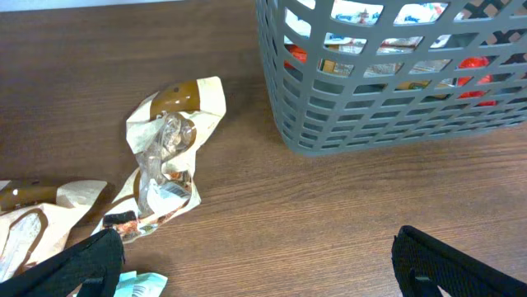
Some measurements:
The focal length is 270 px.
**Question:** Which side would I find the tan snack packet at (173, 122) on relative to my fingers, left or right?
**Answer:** left

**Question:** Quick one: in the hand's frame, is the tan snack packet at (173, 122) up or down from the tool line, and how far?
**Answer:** down by 3.8 centimeters

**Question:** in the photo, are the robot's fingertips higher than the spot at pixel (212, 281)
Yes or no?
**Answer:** yes

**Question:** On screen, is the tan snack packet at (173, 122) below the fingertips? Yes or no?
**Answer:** no

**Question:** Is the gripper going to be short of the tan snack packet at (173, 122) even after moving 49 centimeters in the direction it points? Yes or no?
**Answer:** no

